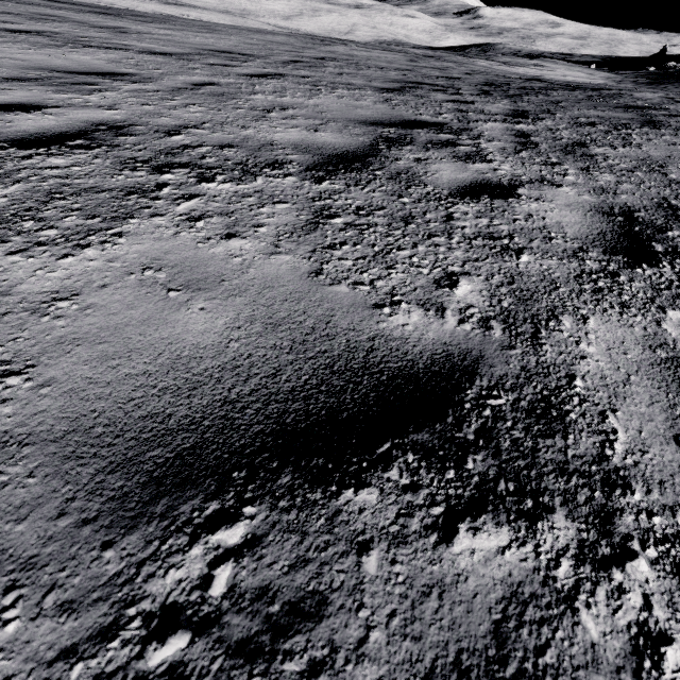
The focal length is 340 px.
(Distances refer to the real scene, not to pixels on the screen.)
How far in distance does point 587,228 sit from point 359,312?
6.33 feet

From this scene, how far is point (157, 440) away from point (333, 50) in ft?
44.0

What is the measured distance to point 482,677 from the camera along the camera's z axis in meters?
0.67

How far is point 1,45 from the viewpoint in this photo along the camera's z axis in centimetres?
476

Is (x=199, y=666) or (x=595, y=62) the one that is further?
(x=595, y=62)

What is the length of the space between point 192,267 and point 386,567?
1.39 metres

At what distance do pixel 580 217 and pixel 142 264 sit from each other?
2.83 m

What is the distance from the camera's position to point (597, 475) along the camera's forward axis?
39.8 inches

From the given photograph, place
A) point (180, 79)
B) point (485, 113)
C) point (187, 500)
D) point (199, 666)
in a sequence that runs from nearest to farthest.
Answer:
1. point (199, 666)
2. point (187, 500)
3. point (180, 79)
4. point (485, 113)

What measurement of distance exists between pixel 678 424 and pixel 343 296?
4.25 feet

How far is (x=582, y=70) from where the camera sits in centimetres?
2741

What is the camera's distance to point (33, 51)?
15.6 feet

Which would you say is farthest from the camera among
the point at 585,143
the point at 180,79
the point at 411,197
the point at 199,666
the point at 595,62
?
the point at 595,62

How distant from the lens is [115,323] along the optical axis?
1.25 meters

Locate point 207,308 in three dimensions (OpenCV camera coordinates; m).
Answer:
(-0.53, -0.13, 1.36)

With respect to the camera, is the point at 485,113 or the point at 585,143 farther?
the point at 485,113

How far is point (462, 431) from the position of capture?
107cm

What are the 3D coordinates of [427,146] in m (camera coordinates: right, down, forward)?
(0.88, -1.94, 3.39)

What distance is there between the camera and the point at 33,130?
261 centimetres

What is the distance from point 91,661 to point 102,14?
537 inches

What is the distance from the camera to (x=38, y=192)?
191cm

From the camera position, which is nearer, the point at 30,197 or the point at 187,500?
the point at 187,500

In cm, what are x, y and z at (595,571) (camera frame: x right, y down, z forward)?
(62, 56, 83)
